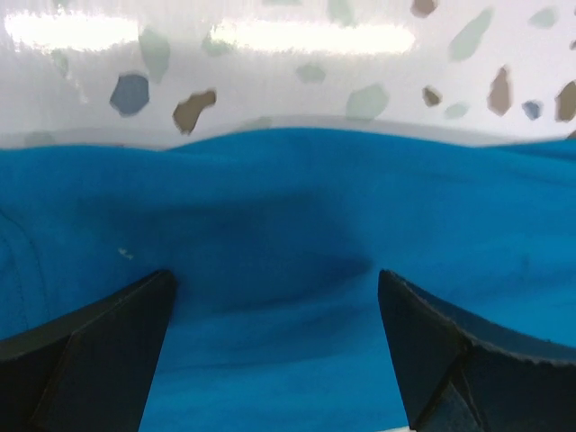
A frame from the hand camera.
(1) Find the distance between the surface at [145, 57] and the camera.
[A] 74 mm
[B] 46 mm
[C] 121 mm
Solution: C
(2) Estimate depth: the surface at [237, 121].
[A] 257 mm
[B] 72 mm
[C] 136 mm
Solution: C
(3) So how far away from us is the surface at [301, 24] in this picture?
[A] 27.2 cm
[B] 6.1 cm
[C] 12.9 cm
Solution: C
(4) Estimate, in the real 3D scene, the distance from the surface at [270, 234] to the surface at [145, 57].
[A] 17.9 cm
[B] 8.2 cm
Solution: B
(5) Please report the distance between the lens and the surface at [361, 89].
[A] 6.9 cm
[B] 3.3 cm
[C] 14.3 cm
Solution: C
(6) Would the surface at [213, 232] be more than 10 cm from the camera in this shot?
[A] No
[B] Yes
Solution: B
